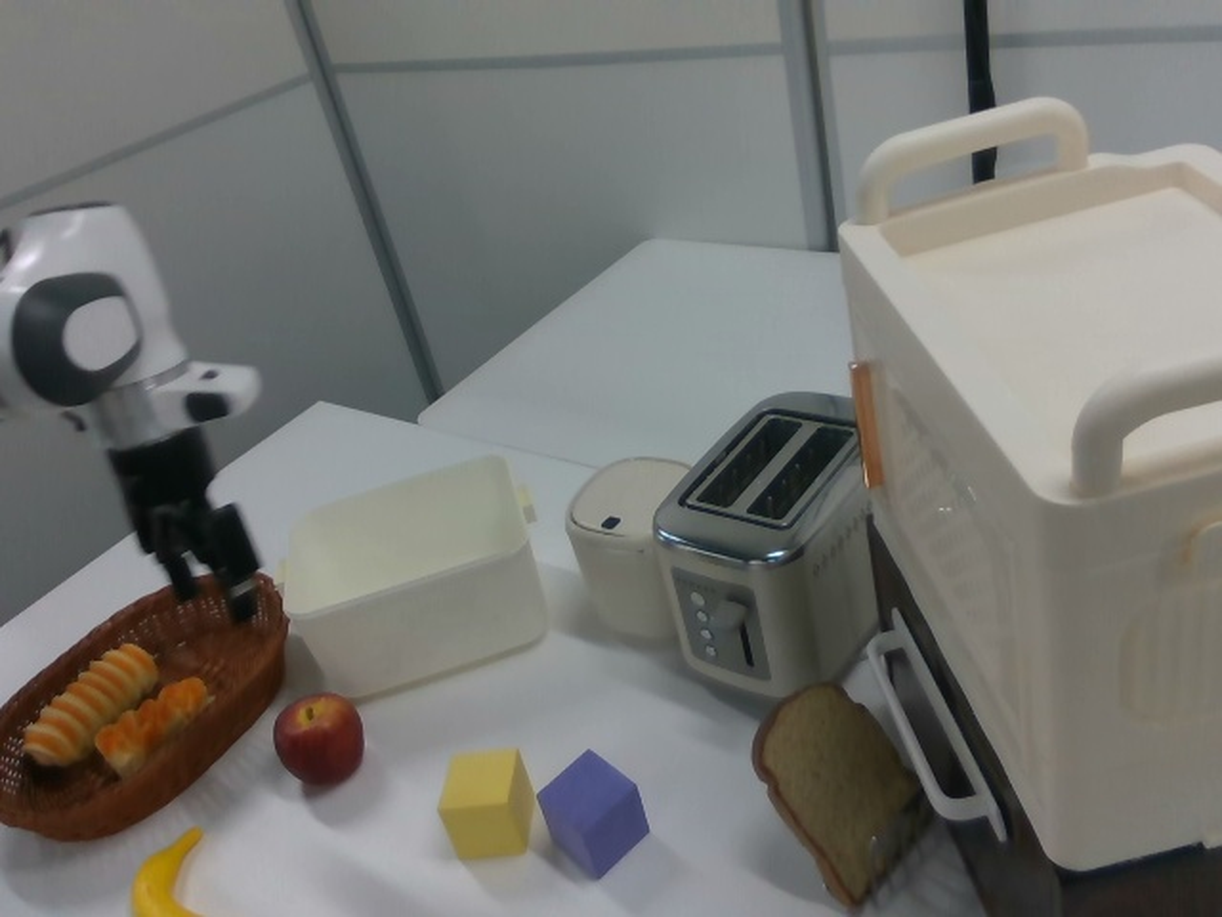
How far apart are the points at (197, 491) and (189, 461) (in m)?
0.03
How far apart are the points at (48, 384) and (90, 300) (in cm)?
6.5
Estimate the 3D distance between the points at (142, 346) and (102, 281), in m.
0.06
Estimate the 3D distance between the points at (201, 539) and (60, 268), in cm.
24.6
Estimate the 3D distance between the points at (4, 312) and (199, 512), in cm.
22.8
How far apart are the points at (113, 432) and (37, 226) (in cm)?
16.1
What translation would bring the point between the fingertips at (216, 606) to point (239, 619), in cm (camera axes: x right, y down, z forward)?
3.2, 0.6, -3.9
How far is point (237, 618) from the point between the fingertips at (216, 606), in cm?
5.1
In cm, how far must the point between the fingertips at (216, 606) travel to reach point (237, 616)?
5.1
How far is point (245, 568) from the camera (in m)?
0.93
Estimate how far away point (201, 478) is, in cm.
93.4
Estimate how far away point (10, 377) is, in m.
0.78
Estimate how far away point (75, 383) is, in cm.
79.7
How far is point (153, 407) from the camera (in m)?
0.89
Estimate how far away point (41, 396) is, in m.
0.79
